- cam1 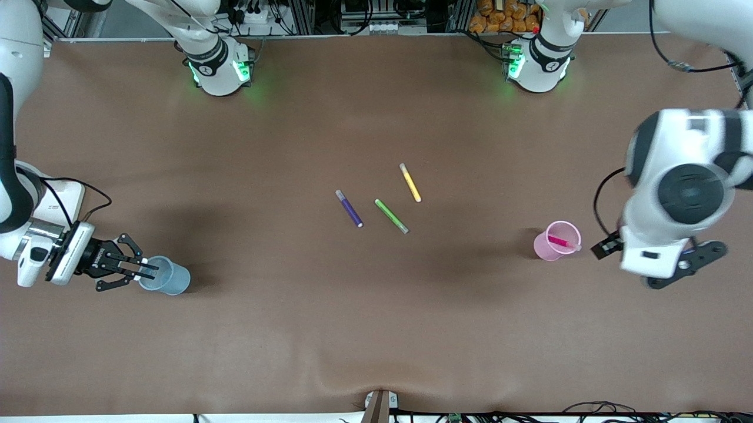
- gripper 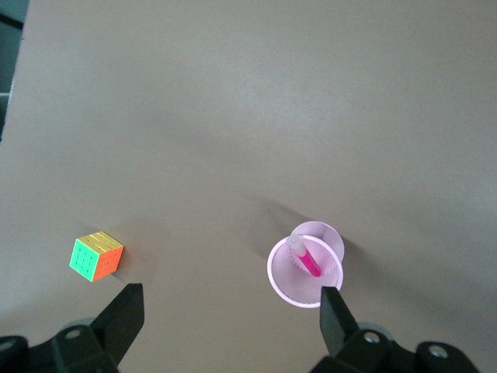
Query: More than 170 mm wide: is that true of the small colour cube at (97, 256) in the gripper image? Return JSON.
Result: {"answer": false}
